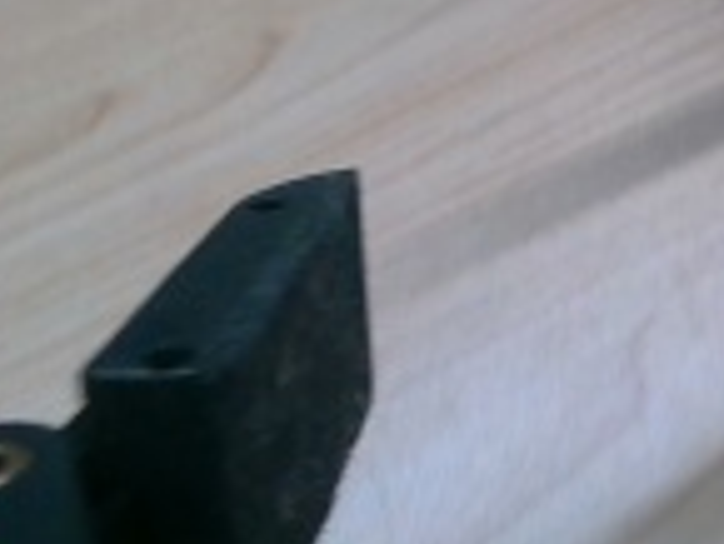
Q: How much distance separates the camera from the spot at pixel x=222, y=202?
a) 0.124 m b) 0.195 m
A: b
Q: How much distance separates the camera from the spot at pixel x=232, y=92?
a) 0.069 m b) 0.120 m c) 0.211 m d) 0.039 m
A: c
Q: How much distance separates the camera from the spot at pixel x=426, y=286?
a) 0.181 m b) 0.038 m c) 0.083 m d) 0.392 m
A: a
Q: How much distance separates the camera from the spot at pixel x=681, y=446?
a) 0.276 m b) 0.159 m
A: b
Q: How much distance separates the camera from the spot at pixel x=431, y=276?
a) 0.182 m b) 0.041 m c) 0.020 m d) 0.087 m
A: a
Q: How much distance separates the camera from the spot at pixel x=576, y=257?
a) 0.182 m b) 0.092 m
A: a
Q: Taking depth into account, what's the distance between the spot at pixel x=681, y=446 and the spot at pixel x=576, y=257?
a) 0.020 m b) 0.011 m c) 0.038 m
A: c
Q: depth of the spot at pixel x=376, y=242
a) 0.187 m b) 0.343 m c) 0.630 m
A: a
